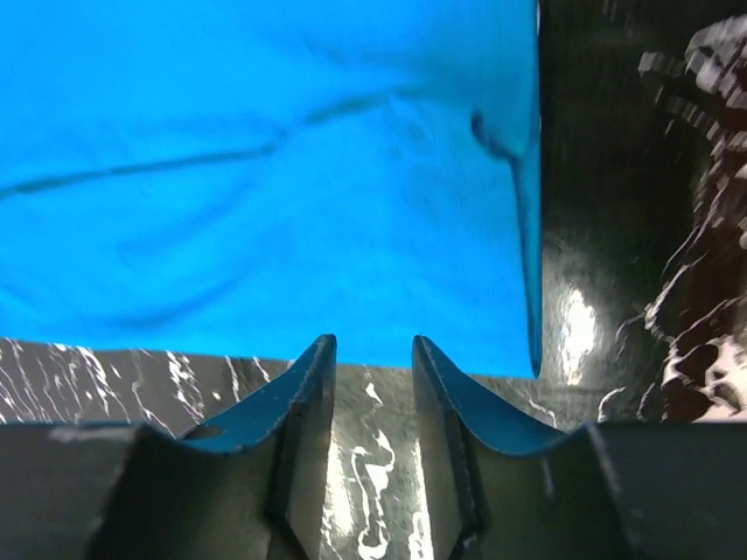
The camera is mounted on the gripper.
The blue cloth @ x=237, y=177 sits 124 mm from the gripper's fingertips.
